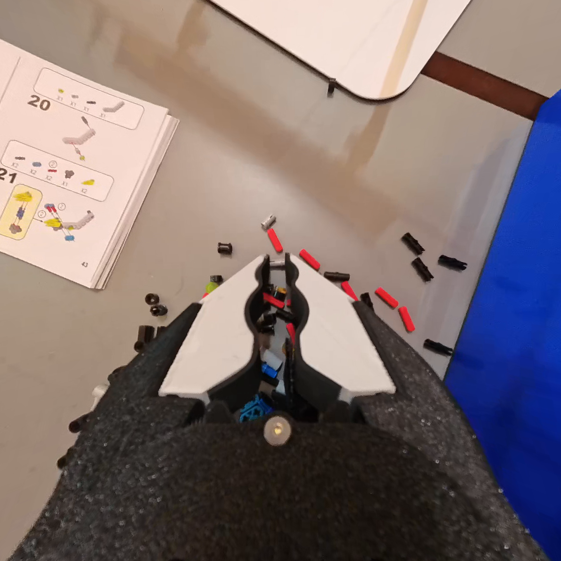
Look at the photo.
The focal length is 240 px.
### What's the straight distance from point (294, 5) over to point (240, 295) in millimetres?
211 mm

### Work out how far point (533, 411) is from point (103, 73). I need it in millimetres.
305 mm

### Range to point (93, 379) in millimetres?
150 mm

### How much extra depth does point (365, 63) have over point (533, 411) in millimetres?
70 mm

